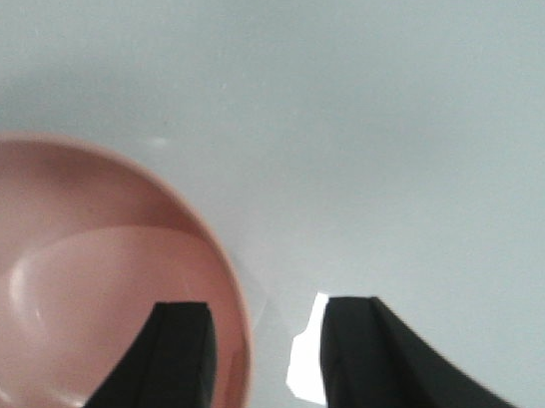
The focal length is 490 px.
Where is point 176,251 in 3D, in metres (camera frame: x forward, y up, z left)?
(0.191, -0.019, 0.038)

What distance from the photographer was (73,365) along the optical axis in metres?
0.201

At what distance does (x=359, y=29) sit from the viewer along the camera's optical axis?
0.622 ft

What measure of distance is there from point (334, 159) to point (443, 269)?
6.3 centimetres

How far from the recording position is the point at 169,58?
0.630ft

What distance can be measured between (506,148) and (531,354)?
0.085m

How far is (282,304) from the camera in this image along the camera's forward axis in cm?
20.4

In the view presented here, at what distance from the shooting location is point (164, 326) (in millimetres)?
99

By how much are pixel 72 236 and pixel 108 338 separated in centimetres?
4.6

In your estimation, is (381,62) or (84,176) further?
(381,62)

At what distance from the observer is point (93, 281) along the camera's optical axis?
0.194 m

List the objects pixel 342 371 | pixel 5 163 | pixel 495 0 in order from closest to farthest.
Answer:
pixel 342 371 < pixel 5 163 < pixel 495 0

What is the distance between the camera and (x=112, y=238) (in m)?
0.189

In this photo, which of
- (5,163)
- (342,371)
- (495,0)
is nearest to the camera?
(342,371)

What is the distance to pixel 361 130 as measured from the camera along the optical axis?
0.195 meters

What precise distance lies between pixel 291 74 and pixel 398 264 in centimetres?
8.8

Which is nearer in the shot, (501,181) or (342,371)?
(342,371)

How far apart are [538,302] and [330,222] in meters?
0.089

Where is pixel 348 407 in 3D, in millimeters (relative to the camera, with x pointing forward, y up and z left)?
(93, -38, -14)

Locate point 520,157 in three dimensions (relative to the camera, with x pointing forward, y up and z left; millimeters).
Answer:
(195, 18, -96)

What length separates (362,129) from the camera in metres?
0.195

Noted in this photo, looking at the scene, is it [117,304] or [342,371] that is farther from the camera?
[117,304]

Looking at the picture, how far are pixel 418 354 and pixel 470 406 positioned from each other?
0.59 inches
